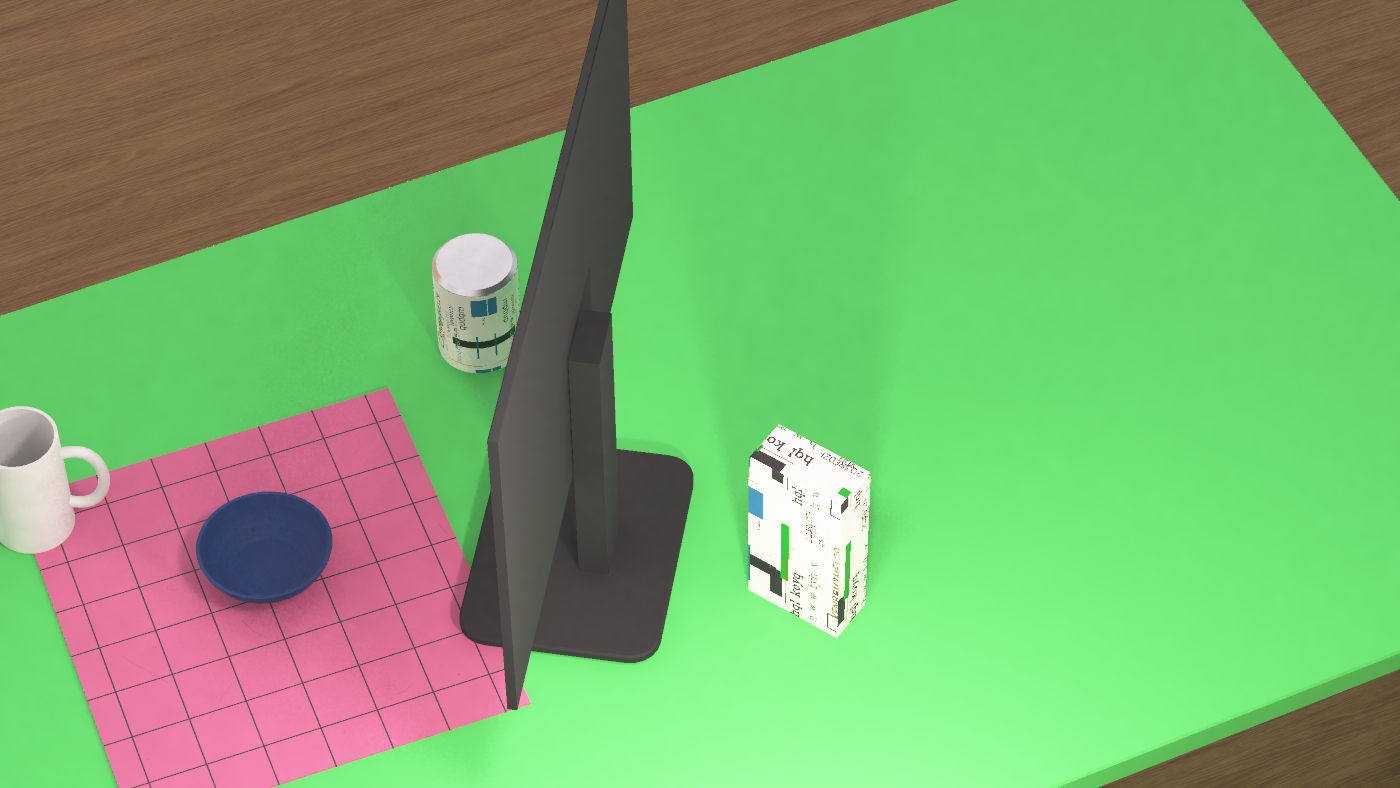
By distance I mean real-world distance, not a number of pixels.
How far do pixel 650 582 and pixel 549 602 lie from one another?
0.09 meters

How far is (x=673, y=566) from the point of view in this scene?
130.25 inches

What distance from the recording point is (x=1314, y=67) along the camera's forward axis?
4915mm

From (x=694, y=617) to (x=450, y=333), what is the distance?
0.35m

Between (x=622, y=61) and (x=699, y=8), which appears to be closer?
(x=622, y=61)

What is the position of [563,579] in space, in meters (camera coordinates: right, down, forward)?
(-0.114, 0.156, 3.300)

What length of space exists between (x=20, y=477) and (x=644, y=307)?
59.1 centimetres

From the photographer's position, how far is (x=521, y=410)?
290.0 cm

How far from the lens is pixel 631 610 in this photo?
3278 millimetres

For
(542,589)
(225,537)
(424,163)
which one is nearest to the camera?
(542,589)

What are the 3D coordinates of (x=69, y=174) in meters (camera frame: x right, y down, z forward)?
(-0.771, -0.268, 4.811)

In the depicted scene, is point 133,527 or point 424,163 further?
point 424,163

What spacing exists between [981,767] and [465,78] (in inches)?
76.04

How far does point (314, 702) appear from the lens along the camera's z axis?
10.603 ft

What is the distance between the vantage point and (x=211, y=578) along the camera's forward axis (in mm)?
3272

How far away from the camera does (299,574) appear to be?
3313 mm

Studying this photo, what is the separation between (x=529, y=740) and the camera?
3.21 metres
